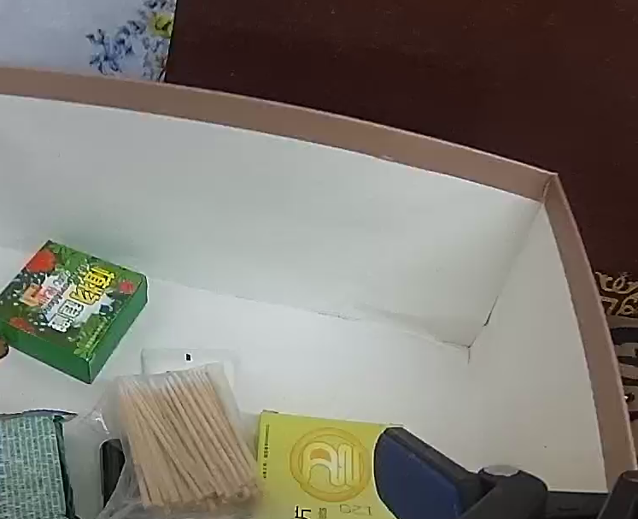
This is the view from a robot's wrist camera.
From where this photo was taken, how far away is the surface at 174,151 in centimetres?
Approximately 29 cm.
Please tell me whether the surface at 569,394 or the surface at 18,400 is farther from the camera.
The surface at 18,400, I'd say.
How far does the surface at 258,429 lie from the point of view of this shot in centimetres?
Looks like 28 cm.
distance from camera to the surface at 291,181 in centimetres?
About 29 cm.
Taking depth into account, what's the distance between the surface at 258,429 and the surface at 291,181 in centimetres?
My estimate is 11 cm.
